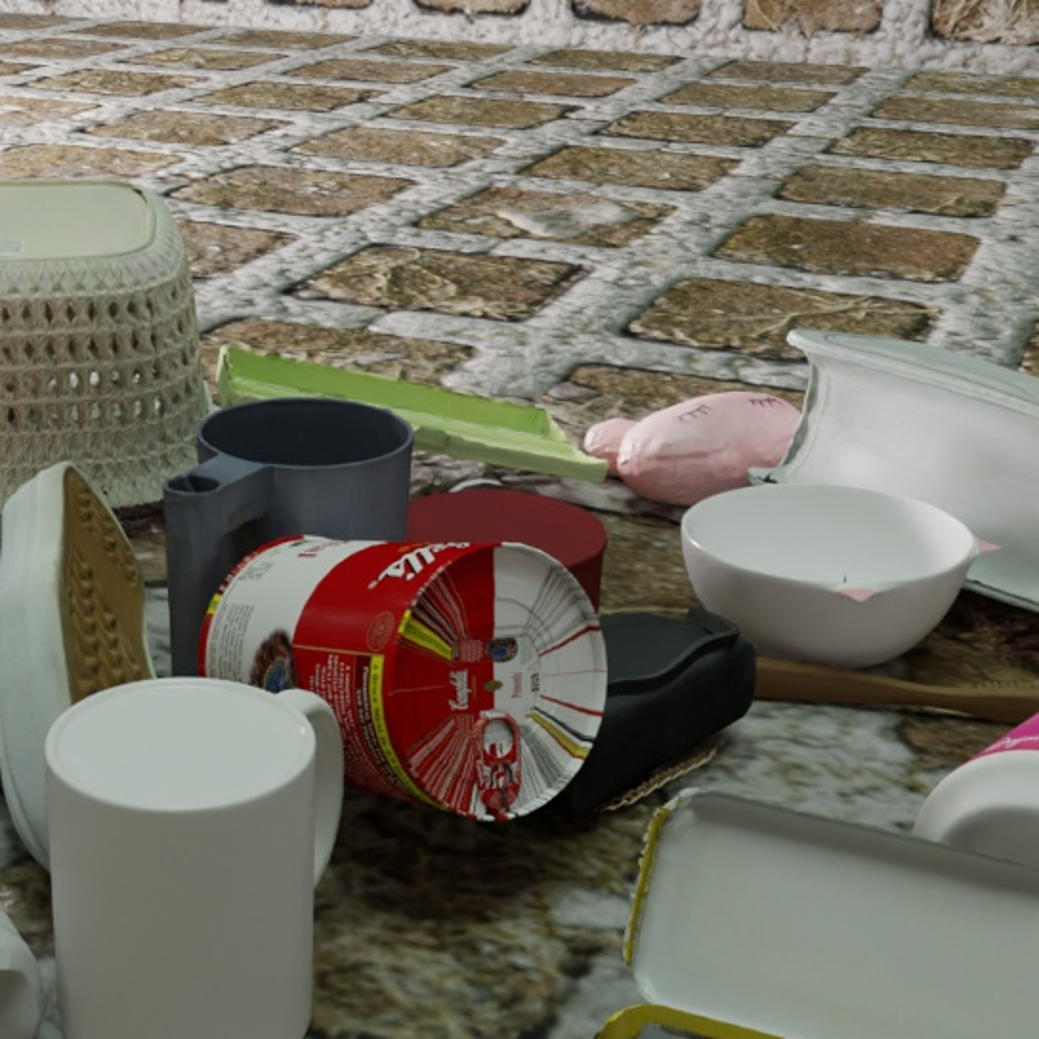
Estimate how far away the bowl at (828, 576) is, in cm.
72.7
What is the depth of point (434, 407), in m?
0.883
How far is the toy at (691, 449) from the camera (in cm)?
89.8
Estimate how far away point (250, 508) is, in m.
0.635
